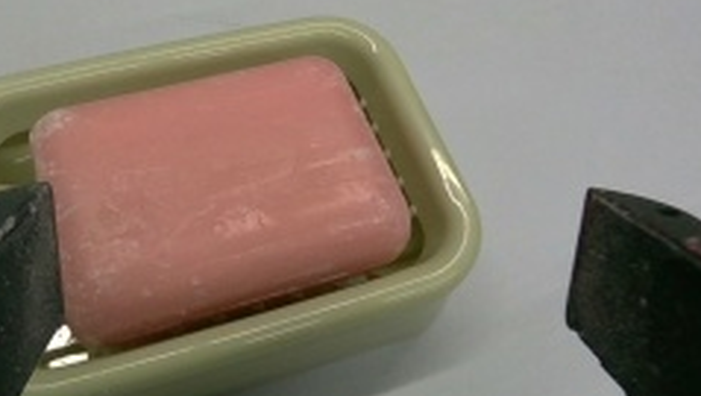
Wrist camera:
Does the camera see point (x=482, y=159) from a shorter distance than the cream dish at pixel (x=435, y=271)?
nope

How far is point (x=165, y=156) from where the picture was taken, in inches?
around 5.2 in

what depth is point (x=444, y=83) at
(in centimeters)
around 21.9 cm

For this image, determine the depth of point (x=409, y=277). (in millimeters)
around 148 mm

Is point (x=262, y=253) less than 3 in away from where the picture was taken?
nope

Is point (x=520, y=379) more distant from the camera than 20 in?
nope

